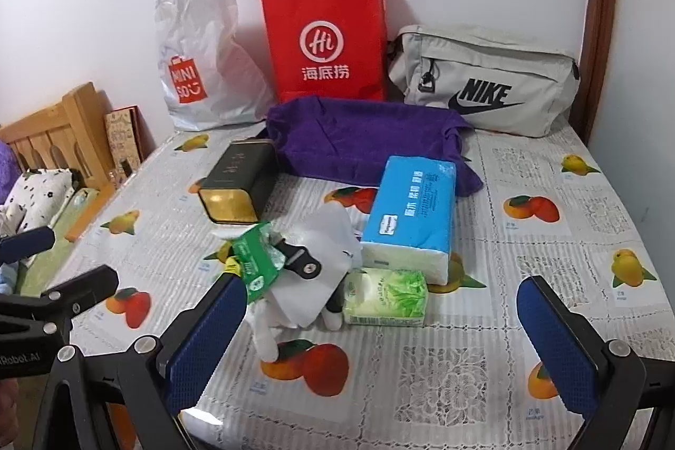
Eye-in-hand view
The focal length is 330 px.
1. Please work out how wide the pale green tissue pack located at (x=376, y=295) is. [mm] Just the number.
77
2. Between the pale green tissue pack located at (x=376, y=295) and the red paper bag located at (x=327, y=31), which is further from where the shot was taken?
red paper bag
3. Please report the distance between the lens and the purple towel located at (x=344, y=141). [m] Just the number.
0.563
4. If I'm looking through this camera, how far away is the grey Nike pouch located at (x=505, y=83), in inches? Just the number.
21.1
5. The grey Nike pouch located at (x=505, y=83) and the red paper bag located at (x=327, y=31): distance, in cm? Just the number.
34.4
